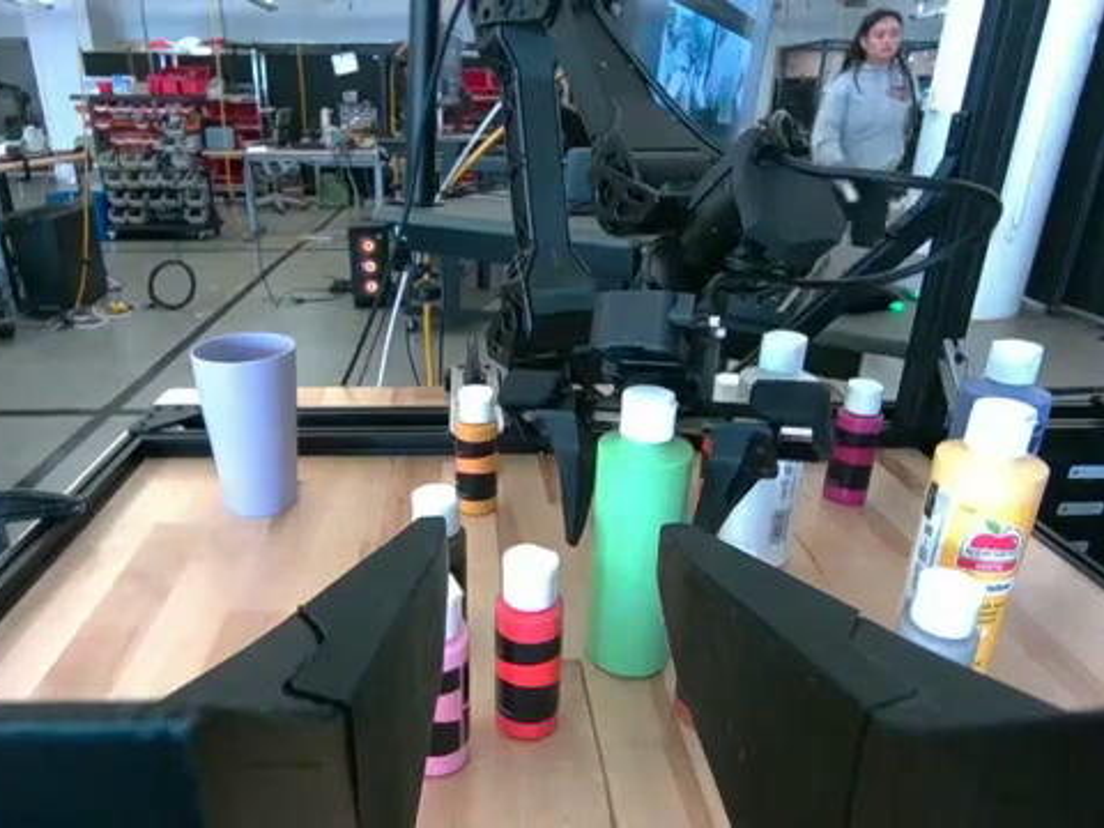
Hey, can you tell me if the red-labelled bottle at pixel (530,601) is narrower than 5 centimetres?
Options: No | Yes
Yes
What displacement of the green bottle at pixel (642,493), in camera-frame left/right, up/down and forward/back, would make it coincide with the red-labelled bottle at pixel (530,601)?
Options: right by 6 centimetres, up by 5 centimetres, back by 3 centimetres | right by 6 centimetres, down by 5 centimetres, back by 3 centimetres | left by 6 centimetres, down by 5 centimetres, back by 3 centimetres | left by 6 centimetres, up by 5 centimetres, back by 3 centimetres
left by 6 centimetres, down by 5 centimetres, back by 3 centimetres
